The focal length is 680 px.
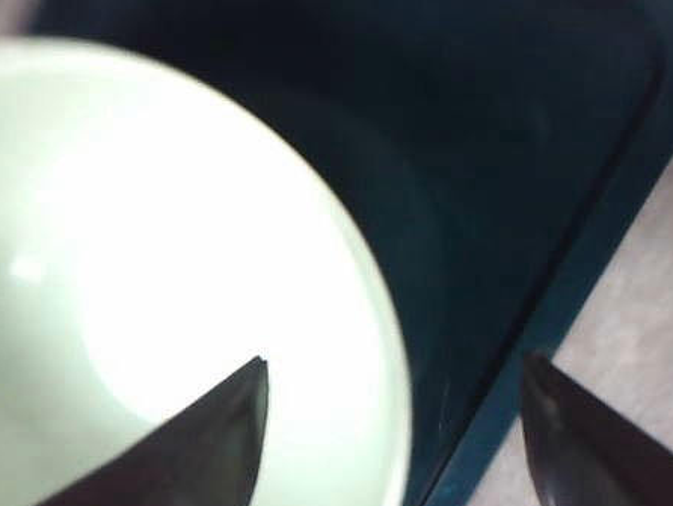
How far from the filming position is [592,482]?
0.088 meters

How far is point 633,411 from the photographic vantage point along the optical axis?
0.177 meters

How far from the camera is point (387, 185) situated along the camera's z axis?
0.576 feet

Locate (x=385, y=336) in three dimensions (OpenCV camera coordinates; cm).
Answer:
(0.9, 1.5, 12.6)

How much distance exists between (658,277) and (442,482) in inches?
3.07

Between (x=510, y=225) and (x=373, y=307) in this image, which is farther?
(x=510, y=225)

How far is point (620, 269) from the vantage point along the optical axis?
171 millimetres

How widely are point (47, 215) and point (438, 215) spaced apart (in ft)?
0.306

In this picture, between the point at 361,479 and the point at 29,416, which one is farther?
the point at 29,416

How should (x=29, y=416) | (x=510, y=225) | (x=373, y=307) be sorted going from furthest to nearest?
(x=29, y=416)
(x=510, y=225)
(x=373, y=307)

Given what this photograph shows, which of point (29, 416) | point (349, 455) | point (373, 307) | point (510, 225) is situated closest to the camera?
point (373, 307)

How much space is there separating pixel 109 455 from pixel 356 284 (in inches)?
4.20

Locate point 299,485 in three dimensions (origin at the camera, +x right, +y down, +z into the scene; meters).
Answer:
(-0.008, 0.055, 0.166)

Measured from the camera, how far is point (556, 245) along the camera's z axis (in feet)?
0.556

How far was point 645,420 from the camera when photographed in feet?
0.579

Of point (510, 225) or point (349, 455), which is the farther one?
point (510, 225)

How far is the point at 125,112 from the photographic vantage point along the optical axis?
0.135 metres

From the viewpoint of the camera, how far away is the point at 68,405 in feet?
0.640

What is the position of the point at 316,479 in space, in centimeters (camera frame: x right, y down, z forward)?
(-0.4, 5.2, 16.0)

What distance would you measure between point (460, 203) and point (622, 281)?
46 mm

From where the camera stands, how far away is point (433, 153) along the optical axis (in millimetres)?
172

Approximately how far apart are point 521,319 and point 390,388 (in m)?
0.061

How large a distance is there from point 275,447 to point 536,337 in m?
0.072
